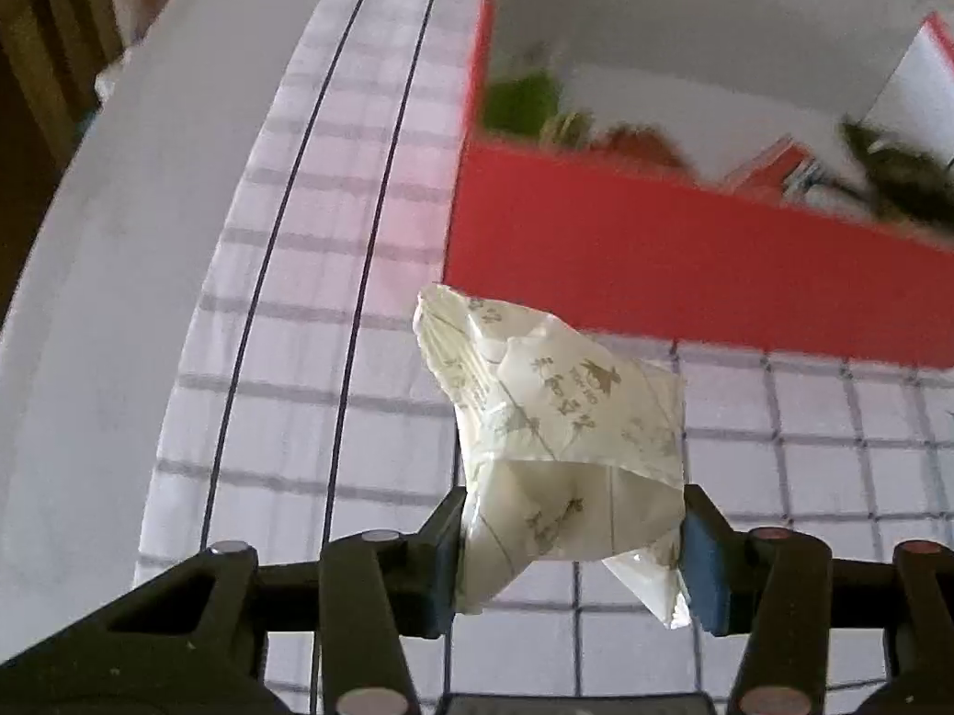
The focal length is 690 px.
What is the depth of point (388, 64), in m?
0.378
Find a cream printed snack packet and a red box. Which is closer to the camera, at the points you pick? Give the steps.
Cream printed snack packet: pixel (561, 439), depth ≈ 12.5 cm
Red box: pixel (731, 269), depth ≈ 26.3 cm
Comparison: 12.5 < 26.3
Answer: cream printed snack packet
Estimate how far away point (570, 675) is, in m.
0.233
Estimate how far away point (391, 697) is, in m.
0.061
